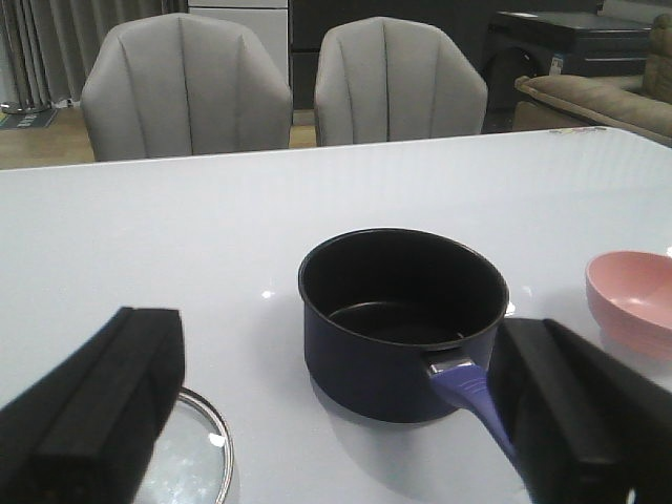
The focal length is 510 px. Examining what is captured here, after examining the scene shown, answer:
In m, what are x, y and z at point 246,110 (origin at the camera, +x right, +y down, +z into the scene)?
(-0.228, -0.296, 1.294)

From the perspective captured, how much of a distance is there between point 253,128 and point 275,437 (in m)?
1.013

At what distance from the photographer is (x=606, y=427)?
0.075 m

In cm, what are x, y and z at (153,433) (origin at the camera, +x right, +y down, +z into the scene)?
(-3.0, 3.4, 8.5)

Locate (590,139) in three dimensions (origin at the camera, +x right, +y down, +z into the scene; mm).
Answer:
(507, -179, 1038)

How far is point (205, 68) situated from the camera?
1284mm

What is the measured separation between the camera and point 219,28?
129.5cm

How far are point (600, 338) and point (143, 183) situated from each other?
64.1cm

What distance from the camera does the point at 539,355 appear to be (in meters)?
0.090

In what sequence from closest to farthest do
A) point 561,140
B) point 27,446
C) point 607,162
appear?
point 27,446
point 607,162
point 561,140

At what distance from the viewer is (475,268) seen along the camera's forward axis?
0.448m

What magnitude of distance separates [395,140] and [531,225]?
2.615 feet

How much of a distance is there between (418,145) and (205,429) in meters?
0.708

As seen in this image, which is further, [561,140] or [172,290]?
[561,140]

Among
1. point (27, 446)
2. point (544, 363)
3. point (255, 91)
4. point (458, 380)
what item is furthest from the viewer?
point (255, 91)

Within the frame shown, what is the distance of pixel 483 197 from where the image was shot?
2.553ft

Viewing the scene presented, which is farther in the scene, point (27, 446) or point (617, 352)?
point (617, 352)

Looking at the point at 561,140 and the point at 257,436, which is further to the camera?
the point at 561,140

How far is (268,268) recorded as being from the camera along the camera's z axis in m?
0.587

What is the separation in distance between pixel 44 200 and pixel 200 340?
1.301 feet

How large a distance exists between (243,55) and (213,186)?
61.3 centimetres

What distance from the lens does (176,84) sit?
4.200 feet

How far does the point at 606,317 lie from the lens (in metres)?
0.458
